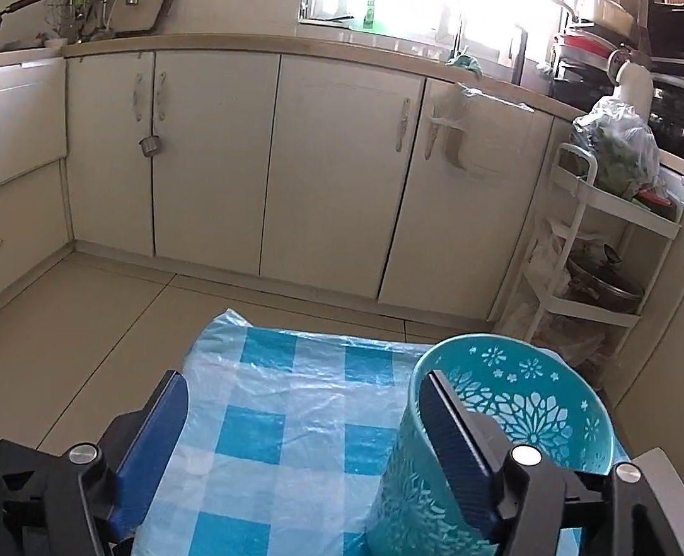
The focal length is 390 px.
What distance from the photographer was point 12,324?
0.848m

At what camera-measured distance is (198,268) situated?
47.49 inches

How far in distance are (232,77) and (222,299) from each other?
67.3 centimetres

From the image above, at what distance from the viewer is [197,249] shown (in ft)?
3.841

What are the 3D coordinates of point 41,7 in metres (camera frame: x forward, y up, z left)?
(0.994, 1.211, 1.280)

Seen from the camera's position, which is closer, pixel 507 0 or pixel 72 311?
pixel 72 311

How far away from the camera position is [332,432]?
1.109 ft

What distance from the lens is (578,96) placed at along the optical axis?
1125 mm

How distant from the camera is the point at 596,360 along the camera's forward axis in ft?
3.183

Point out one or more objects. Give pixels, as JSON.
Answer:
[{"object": "teal perforated holder", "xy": [512, 430]}]

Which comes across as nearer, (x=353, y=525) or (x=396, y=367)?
(x=353, y=525)

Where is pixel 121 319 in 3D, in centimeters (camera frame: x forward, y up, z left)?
(99.9, -12.5, 64.1)

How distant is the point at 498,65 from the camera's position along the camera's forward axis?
1288 mm

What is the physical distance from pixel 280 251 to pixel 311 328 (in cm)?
24.9

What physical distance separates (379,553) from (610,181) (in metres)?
0.847

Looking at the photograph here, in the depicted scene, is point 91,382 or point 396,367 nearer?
point 396,367

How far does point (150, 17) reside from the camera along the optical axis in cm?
113.1

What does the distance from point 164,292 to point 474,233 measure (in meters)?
0.962
